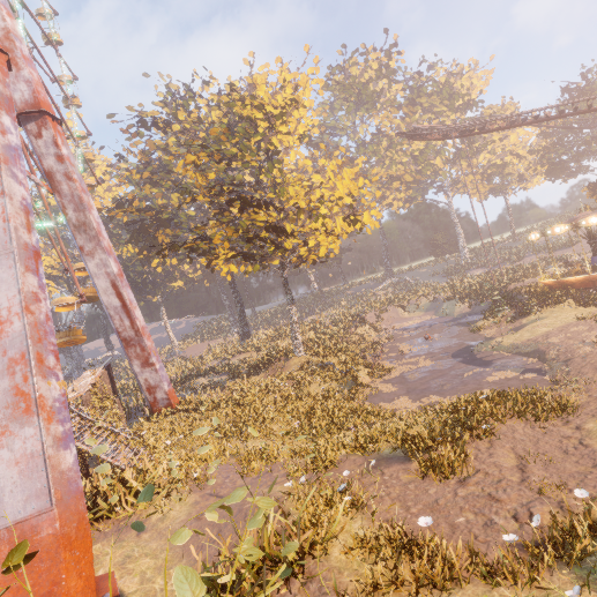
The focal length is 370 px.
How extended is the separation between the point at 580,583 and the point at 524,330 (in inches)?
726

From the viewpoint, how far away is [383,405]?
1560 centimetres

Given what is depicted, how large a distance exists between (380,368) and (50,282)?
52.1m

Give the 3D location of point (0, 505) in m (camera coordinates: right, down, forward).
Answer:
(-5.65, 3.90, 6.99)

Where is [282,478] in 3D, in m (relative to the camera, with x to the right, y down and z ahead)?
(-0.48, 5.19, 10.82)

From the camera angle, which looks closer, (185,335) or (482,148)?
(482,148)

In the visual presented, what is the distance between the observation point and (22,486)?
7.14 m

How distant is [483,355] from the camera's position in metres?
19.4

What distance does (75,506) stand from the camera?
7.45 metres

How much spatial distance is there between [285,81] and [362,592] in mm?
23019

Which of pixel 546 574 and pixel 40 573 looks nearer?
pixel 546 574

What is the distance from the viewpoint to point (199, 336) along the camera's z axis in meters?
71.7

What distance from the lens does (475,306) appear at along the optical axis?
3416 cm

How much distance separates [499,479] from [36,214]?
1069 inches

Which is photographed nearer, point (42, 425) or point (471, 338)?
point (42, 425)

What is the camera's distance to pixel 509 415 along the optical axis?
10615 millimetres

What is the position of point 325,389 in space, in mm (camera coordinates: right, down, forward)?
(1298, 4490, 18478)

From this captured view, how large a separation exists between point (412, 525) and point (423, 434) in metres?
2.96

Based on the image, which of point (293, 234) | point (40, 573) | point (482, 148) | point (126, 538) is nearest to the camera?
point (40, 573)

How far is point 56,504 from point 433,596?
267 inches

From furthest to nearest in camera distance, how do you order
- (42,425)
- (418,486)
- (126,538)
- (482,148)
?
(482,148) > (126,538) > (418,486) > (42,425)

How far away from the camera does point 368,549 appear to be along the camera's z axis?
6534 millimetres

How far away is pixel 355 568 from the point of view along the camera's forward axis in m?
6.32
